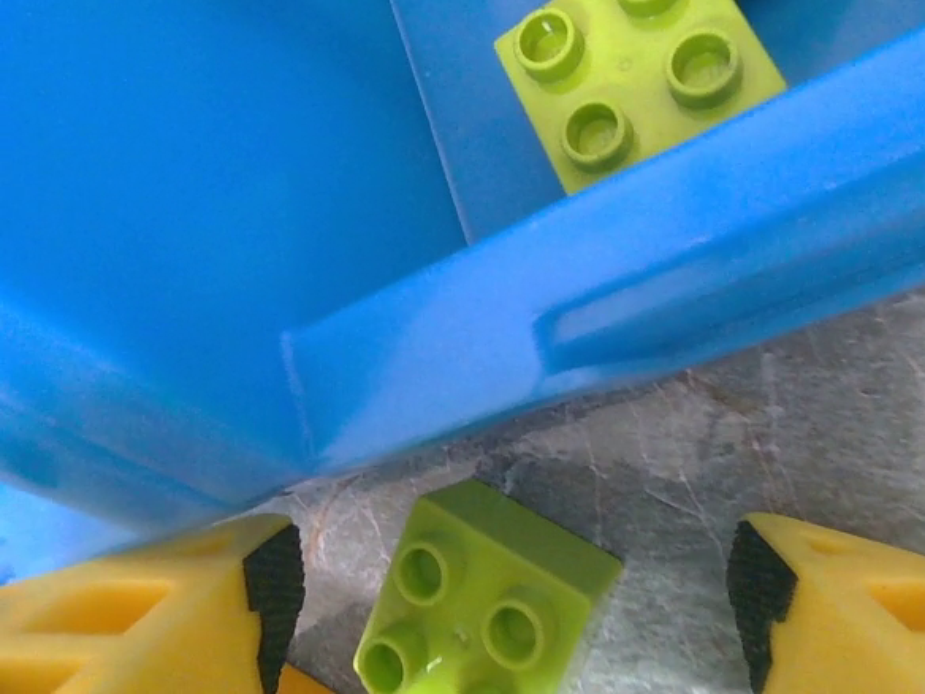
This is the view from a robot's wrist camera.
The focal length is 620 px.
Query: If the robot turned its wrist camera as little as possible so that the blue bin at 713,266 just slipped out of view, would it turn left or right? Format: JSON
Result: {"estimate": "left"}
Query: Suppose the blue bin at 713,266 gets bumped leftward in the photo. Does that move it toward the centre? Format: JSON
Result: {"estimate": "yes"}
